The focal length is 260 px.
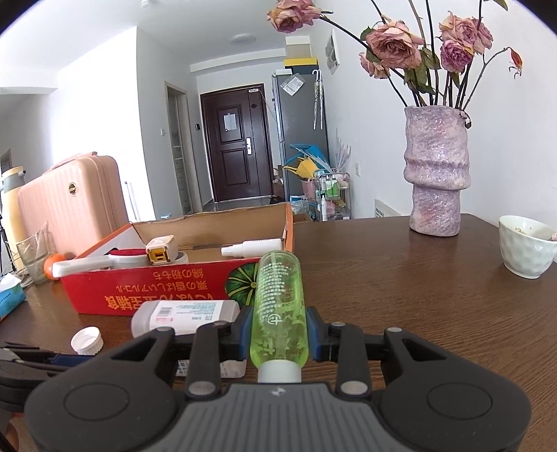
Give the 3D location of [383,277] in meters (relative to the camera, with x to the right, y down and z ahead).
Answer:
(0.136, 0.034, 0.318)

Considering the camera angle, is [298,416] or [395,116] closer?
[298,416]

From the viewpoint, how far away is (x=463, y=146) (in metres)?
0.338

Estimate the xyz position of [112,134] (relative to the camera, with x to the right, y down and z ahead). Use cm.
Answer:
(-185.5, -129.8, 222.9)

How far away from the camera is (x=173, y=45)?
2528mm

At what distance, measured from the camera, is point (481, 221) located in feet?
1.575

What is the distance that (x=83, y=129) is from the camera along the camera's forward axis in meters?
2.164

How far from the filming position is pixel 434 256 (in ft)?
1.165

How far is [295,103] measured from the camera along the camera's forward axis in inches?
101.05

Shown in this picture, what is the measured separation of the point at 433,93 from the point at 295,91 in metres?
2.665

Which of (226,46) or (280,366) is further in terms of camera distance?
(226,46)

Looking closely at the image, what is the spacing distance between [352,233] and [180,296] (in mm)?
336

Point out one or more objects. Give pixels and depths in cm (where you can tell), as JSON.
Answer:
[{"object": "purple vase", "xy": [437, 170], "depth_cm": 36.7}, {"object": "green transparent bottle", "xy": [279, 306]}, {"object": "white bowl", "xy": [526, 250]}]

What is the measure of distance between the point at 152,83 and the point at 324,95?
6.719ft

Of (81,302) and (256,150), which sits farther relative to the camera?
(256,150)

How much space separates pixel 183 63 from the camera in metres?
3.197

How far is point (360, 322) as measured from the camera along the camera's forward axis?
0.245 metres

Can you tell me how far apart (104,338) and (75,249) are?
1.152 feet
